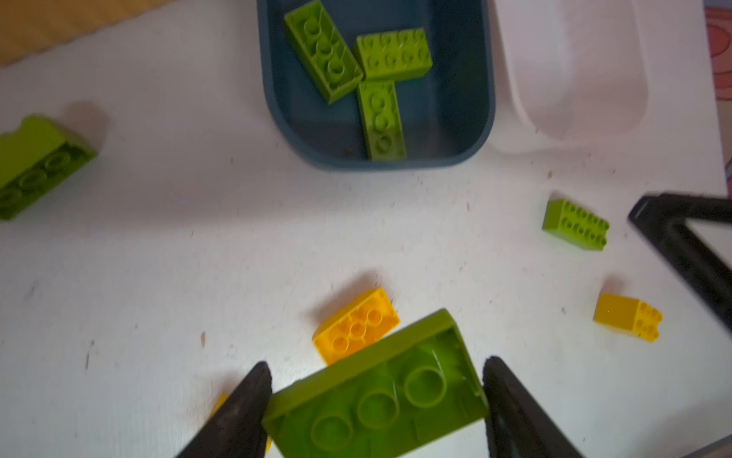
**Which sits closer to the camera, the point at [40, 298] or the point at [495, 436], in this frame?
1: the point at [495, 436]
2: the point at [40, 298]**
1: the point at [495, 436]

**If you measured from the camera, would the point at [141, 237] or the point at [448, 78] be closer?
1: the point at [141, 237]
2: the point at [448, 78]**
1: the point at [141, 237]

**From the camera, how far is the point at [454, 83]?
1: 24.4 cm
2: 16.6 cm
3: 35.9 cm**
1: 24.4 cm

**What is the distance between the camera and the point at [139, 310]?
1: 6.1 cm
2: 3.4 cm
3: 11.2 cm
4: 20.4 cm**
4: 20.4 cm

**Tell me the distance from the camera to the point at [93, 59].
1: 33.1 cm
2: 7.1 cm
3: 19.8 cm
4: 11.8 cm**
3: 19.8 cm

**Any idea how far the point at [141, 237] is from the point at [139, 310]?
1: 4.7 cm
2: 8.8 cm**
1: 4.7 cm

